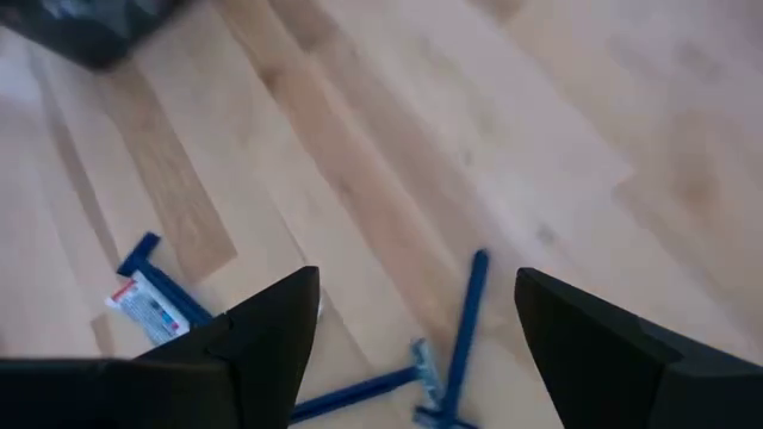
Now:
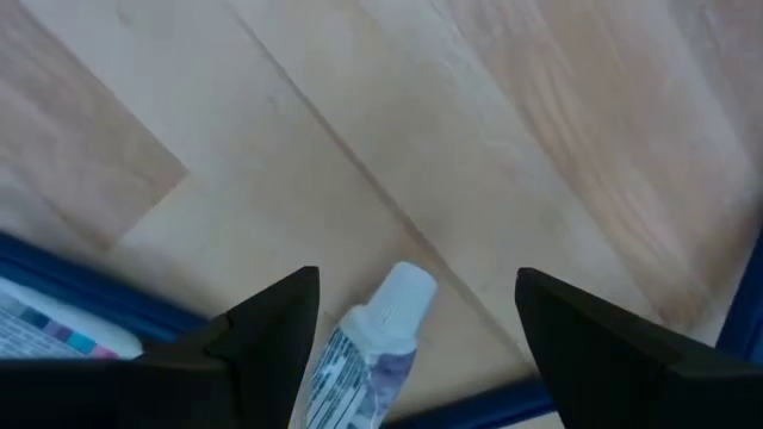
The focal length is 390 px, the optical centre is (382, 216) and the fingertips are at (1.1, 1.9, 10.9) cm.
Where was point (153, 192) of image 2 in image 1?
[220, 261]
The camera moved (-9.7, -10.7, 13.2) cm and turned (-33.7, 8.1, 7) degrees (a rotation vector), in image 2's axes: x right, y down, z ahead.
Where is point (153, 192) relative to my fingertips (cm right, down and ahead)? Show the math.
Match in image 1: (220, 261)
Lens distortion: small
Without the rotation = (220, 261) rotated by (33.7, -8.1, -7) degrees = (121, 39)
Shift in y = 39 - 192 = -153 px
Pixels from centre = 39 - 216 = -177 px
Depth = (focal length · move down - pixels from centre · move ahead) / shift = (390 · (-10.7) - (-177) · 13.2) / (-153) = (-4173 - (-2336.4)) / (-153) = -1836.6 / (-153) = 12.0 cm
Right of the camera = (x - centre x) · depth / focal length = (153 - 382) · 12.0 / 390 = -7.0 cm
Down from the camera = (y - centre y) · depth / focal length = (192 - 216) · 12.0 / 390 = -0.7 cm
Offset = (right, down, depth) - fingertips = (-7.0, -0.7, 12.0) - (1.1, 1.9, 10.9) = (-8.1, -2.6, 1.1) cm
Is that point where the fingertips would close? no
